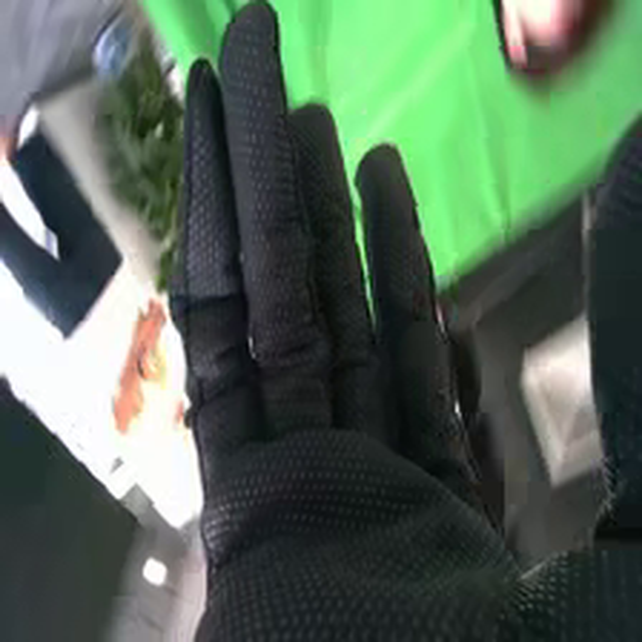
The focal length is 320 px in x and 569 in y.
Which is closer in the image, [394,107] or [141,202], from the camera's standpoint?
[394,107]

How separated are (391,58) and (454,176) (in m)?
0.347

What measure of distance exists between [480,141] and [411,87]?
11.15 inches

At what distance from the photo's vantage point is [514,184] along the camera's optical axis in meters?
1.211

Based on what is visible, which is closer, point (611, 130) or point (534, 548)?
point (611, 130)

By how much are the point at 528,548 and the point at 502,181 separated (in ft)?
4.064

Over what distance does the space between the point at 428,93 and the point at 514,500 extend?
149.1 cm

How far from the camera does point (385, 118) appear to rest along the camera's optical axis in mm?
1171

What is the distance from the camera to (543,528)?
176.8 centimetres

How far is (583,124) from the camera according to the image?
3.699 feet

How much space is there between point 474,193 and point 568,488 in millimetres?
1224

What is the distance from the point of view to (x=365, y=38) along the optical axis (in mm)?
1096

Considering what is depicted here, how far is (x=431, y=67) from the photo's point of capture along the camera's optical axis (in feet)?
3.654

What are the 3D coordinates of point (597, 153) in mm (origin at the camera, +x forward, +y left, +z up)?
(1151, -980, 334)

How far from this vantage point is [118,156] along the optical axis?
2067mm

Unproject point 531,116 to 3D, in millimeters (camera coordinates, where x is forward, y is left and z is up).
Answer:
(1135, -733, 403)

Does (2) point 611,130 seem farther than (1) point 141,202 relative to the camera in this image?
No

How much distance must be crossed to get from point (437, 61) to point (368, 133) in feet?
0.873

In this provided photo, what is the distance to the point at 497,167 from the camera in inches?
47.26

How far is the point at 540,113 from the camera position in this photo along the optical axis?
1131 millimetres

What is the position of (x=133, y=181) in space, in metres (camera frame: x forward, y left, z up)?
(2.112, 1.255, 0.505)
